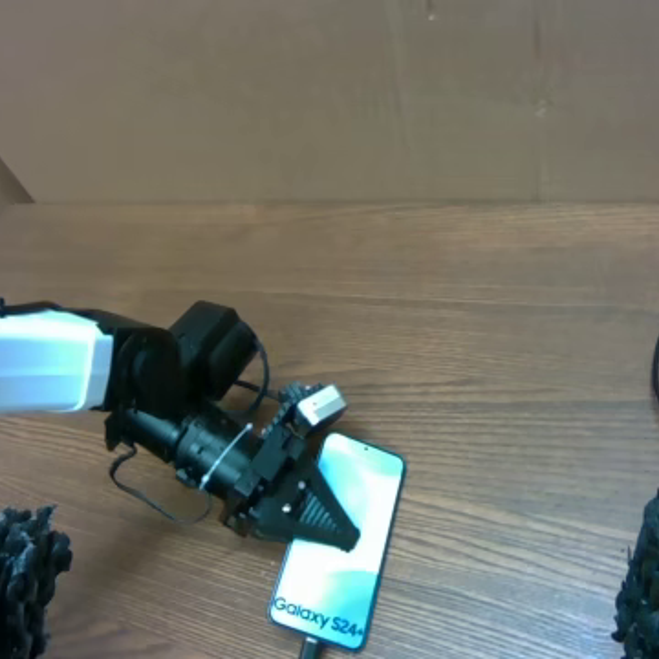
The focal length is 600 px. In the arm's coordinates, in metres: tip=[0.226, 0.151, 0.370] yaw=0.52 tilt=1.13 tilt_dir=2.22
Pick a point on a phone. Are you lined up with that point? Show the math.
Phone: pixel (328, 577)
Where the gripper would land if it went straight down: below the picture
Error right in the picture ≈ -0.108 m
Error up in the picture ≈ 0.105 m
Picture right, in the arm's axes = (cos(yaw), sin(yaw)) = (cos(0.52), sin(0.52)) = (0.868, 0.497)
Picture up, in the arm's axes = (-sin(yaw), cos(yaw)) = (-0.497, 0.868)
Move = error right * picture right + error up * picture up = -0.108 * (0.868, 0.497) + 0.105 * (-0.497, 0.868) = (-0.146, 0.037) m
Goal = tip + move = (0.226, 0.151) + (-0.146, 0.037) = (0.080, 0.188) m
Length of the move = sqrt((-0.146)^2 + 0.037^2) = 0.151 m
Lined up (within 0.02 m)? 0.151 >= 0.02, so no
